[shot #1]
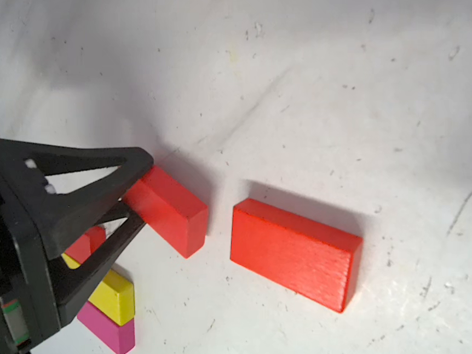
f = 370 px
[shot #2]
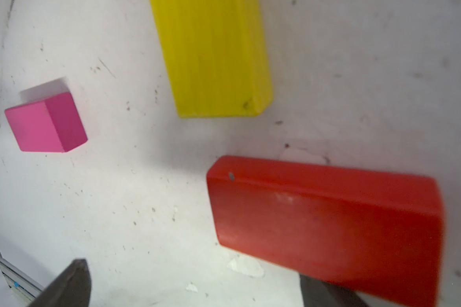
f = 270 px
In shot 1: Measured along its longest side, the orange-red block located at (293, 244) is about 6 cm.
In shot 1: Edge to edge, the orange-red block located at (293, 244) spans 3 cm.
